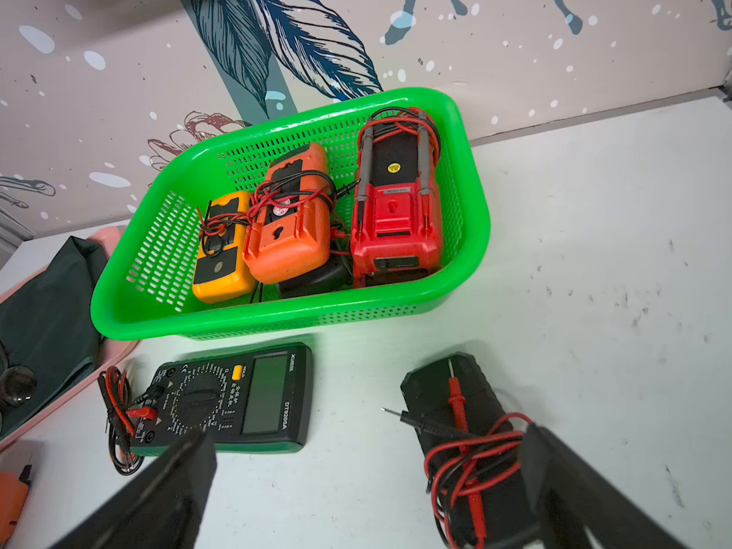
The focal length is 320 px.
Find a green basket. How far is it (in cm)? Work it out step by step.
Pixel: (145, 303)
Endpoints: (104, 268), (480, 185)
Apparent span = √((480 - 104)² + (268 - 185)²) = 385 px
True span ≈ 37.6 cm
Distance = focal length · true span / apparent span = 320 · 37.6 / 385 = 31.3 cm
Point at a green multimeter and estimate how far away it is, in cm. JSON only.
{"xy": [243, 397], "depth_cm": 29.2}
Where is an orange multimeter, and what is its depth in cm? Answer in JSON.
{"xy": [288, 242], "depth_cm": 29.3}
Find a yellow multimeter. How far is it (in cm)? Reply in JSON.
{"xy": [224, 279], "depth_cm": 36.1}
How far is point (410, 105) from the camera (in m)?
0.366
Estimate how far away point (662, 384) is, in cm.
24.4
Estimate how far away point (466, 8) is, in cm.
38.5
